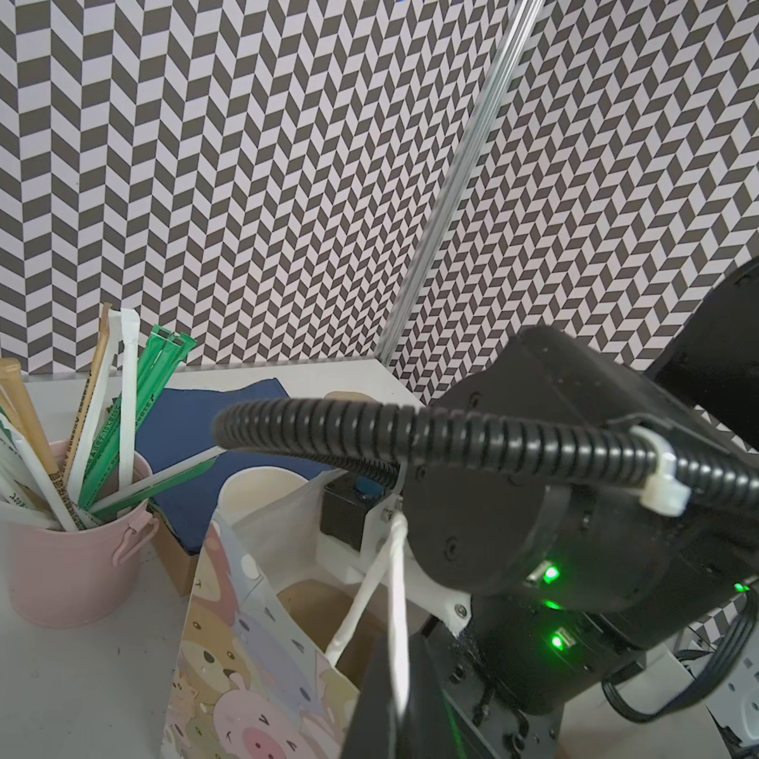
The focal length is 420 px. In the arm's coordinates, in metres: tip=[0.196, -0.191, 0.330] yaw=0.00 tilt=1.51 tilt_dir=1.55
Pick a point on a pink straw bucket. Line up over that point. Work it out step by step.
Pink straw bucket: at (73, 573)
Spot straight below the gripper: below the image
Error right in the image ≈ -0.149 m
Error up in the image ≈ 0.164 m
Image right, in the arm's axes = (cos(yaw), sin(yaw)) = (cos(0.00), sin(0.00)) = (1.000, 0.000)
Image up, in the arm's axes = (-sin(yaw), cos(yaw)) = (0.000, 1.000)
Move = error right · image right + error up · image up = -0.149 · (1.000, 0.000) + 0.164 · (0.000, 1.000) = (-0.149, 0.164) m
Target = tip + move = (0.196, -0.191) + (-0.149, 0.164) = (0.047, -0.027) m
Distance to move = √((-0.149)² + 0.164²) = 0.222 m
Lined up to begin with (within 0.02 m)? 0.222 ≥ 0.02, so no
